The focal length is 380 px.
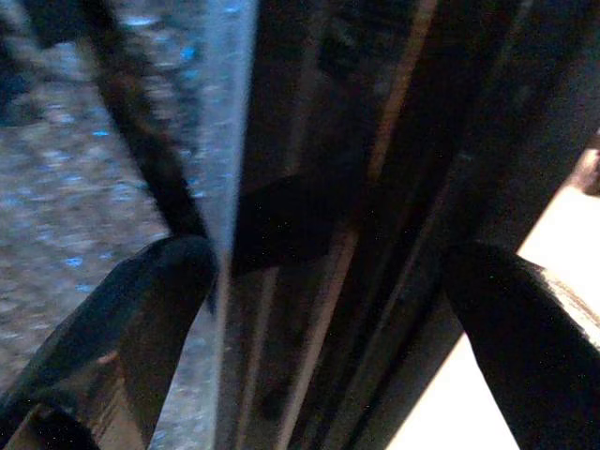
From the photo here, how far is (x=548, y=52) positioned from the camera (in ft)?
0.238

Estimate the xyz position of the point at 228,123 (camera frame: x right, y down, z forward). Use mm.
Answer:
(-16, -22, 85)

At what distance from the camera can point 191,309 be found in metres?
0.095

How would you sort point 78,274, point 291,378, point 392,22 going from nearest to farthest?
point 392,22 → point 78,274 → point 291,378

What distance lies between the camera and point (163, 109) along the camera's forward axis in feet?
0.283

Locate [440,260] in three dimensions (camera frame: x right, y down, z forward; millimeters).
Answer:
(38, 11, 102)

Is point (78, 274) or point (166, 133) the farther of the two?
point (78, 274)

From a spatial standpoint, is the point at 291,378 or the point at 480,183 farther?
the point at 291,378

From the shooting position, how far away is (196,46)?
0.078m

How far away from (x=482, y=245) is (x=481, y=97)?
0.111 ft

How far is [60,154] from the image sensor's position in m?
0.091

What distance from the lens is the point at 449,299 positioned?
0.101m

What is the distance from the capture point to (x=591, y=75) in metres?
0.072

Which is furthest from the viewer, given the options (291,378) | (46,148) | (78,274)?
(291,378)

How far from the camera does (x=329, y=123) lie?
8.2 cm

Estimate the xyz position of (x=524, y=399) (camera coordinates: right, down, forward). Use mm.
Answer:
(43, 34, 71)

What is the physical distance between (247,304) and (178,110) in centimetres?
6.0

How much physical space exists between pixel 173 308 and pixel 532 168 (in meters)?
0.085

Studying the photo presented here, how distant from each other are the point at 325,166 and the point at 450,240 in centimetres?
4.0

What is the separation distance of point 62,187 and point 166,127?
0.110ft

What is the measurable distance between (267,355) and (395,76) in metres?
0.099

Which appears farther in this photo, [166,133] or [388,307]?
[388,307]

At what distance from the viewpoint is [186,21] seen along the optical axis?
0.246 feet
